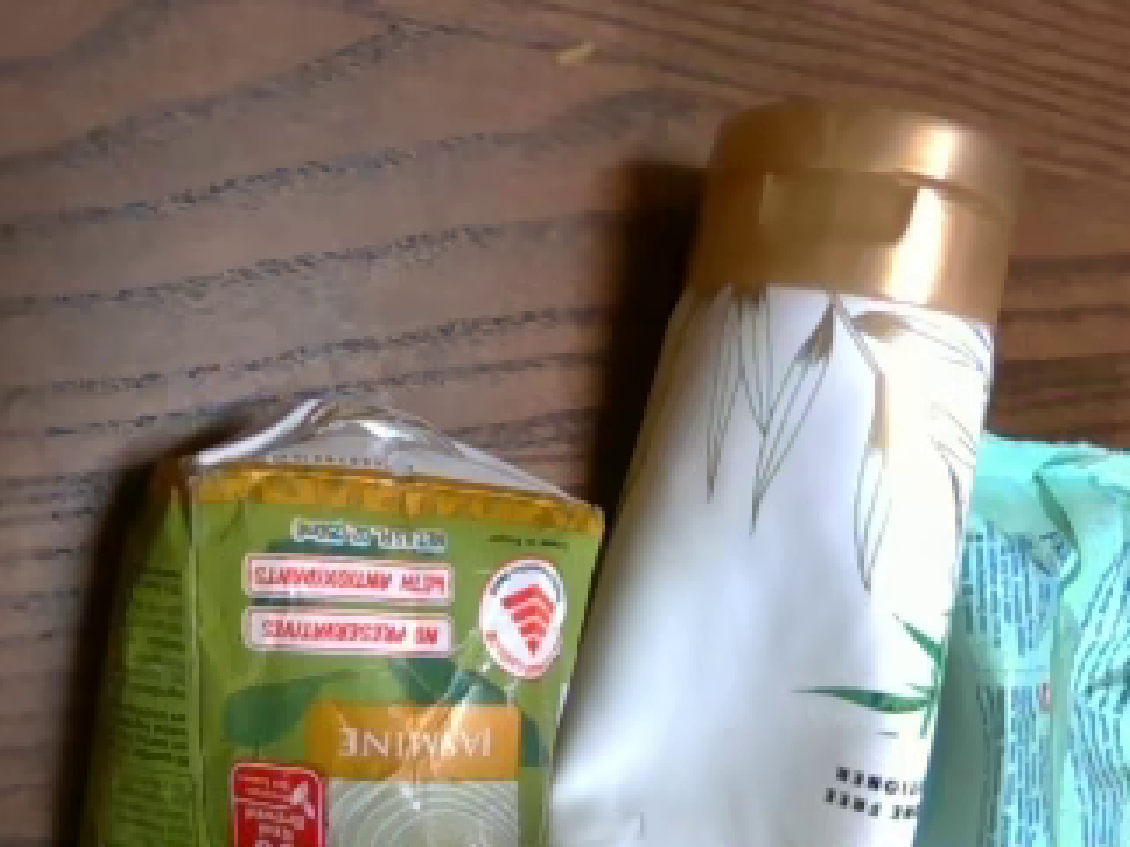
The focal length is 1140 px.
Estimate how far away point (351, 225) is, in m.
0.18
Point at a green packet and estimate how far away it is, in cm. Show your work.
Pixel: (355, 589)
Edges: (96, 758), (538, 830)
Span in the image = √((538 - 96)² + (830 - 758)²) = 448 px
True span ≈ 5.7 cm
Distance = focal length × true span / span in the image = 1140 × 5.7 / 448 = 14.5 cm
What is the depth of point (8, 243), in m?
0.16
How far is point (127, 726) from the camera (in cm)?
14.1
